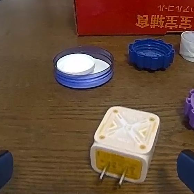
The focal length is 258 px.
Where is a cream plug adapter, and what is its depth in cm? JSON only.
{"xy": [125, 143], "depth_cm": 16.6}
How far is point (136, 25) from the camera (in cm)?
37.3
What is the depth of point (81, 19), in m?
0.370
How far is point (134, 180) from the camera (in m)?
0.174
